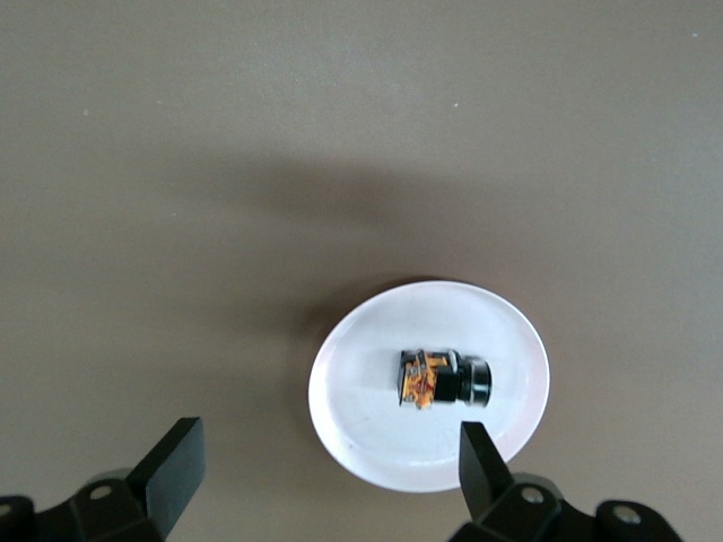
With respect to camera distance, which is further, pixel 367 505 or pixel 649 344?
pixel 367 505

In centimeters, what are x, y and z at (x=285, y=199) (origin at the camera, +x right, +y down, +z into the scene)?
(-5.5, -5.1, 30.2)

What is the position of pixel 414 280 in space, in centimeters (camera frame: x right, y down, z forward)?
(3.7, 0.6, 32.5)

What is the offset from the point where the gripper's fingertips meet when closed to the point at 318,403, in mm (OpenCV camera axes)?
(-26, 43, 179)

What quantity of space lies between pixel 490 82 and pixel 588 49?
66 mm

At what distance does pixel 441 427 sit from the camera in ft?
1.19

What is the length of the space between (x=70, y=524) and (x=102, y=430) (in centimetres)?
30.1

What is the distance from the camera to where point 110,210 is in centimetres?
29.9

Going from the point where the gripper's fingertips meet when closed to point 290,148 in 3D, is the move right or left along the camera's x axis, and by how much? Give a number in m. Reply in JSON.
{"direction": "left", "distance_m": 0.038}

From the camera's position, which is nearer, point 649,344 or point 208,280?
point 208,280

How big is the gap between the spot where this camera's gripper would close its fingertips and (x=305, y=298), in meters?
0.17

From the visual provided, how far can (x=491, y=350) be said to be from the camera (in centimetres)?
34.2

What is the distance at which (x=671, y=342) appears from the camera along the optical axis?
13.82 inches

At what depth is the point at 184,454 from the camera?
0.14 metres

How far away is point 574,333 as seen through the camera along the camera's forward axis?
0.34 meters

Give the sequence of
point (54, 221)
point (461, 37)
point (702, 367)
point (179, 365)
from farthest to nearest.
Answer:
point (702, 367), point (179, 365), point (54, 221), point (461, 37)

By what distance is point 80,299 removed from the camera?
31.7 cm

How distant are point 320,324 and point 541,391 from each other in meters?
0.18

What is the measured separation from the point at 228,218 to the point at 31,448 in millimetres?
258

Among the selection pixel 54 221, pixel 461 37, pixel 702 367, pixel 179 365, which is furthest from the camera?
pixel 702 367

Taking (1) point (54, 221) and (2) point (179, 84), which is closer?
(2) point (179, 84)

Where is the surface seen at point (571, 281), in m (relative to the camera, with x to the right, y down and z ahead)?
(0.157, 0.007, 0.331)

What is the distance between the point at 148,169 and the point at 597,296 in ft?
1.11

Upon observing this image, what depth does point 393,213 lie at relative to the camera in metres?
0.31

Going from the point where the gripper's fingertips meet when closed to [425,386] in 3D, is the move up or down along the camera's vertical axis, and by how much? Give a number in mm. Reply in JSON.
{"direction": "down", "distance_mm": 24}

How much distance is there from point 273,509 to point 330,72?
1.176ft

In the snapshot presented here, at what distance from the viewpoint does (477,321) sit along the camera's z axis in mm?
333
